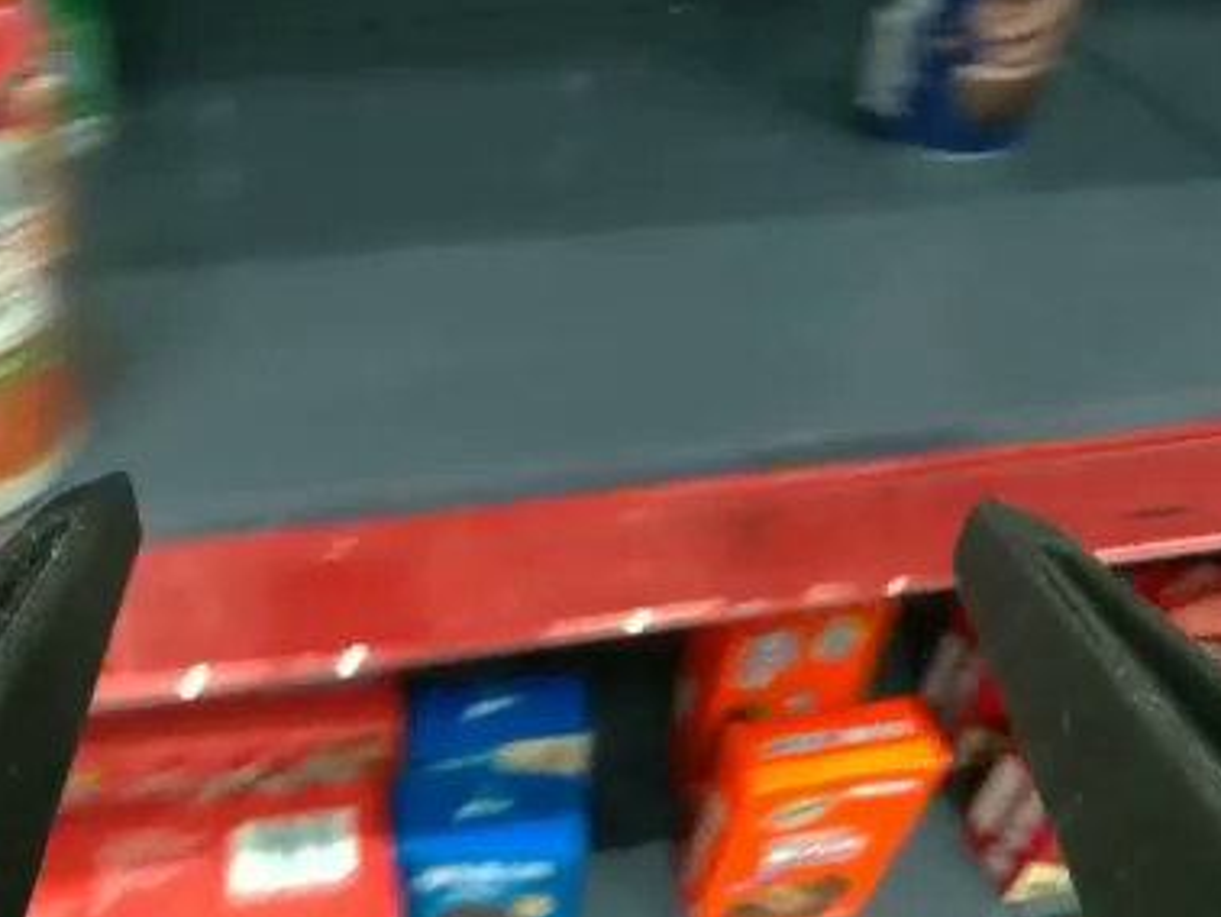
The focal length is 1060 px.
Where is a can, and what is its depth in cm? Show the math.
Location: (967, 40)
Opposite edges: (864, 71), (1051, 71)
Size in the image = 1051 − 864 = 187 px
Real size ≈ 6.7 cm
Depth = focal length × real size / size in the image = 1060 × 6.7 / 187 = 38.0 cm
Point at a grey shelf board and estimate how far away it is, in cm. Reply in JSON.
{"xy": [515, 266], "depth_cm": 36.2}
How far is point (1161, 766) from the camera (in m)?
0.088
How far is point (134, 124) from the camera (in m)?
0.432
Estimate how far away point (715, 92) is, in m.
0.453
